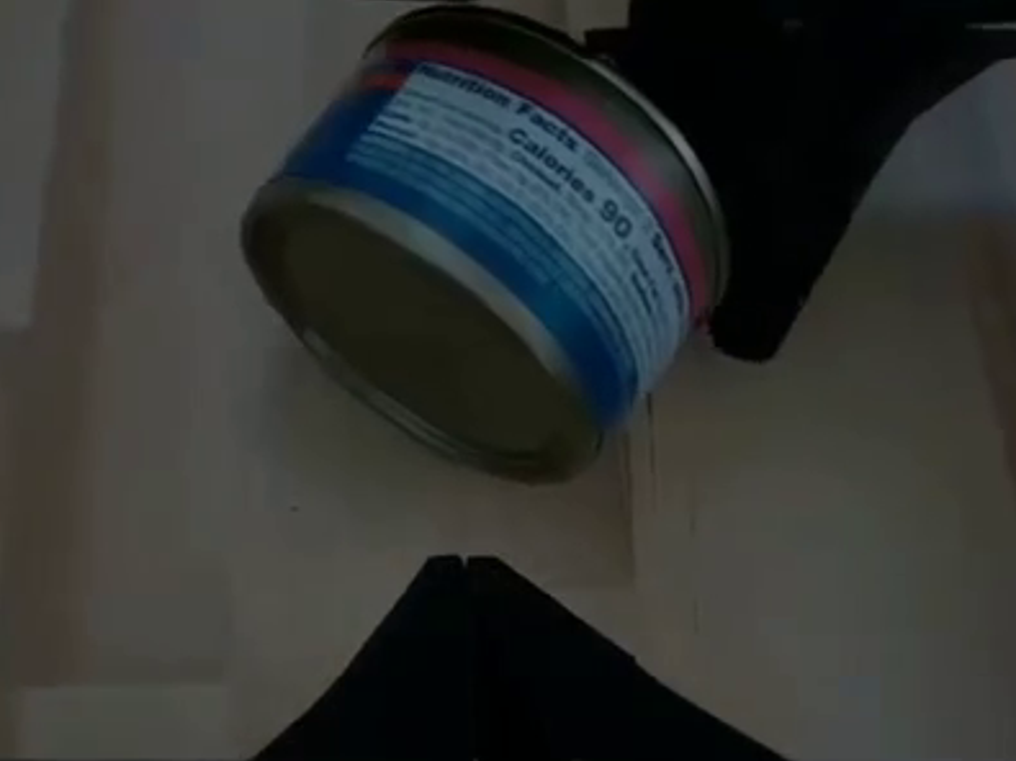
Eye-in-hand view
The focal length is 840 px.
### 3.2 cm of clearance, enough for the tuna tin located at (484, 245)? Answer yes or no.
no

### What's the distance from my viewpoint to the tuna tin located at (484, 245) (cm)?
12.1 cm

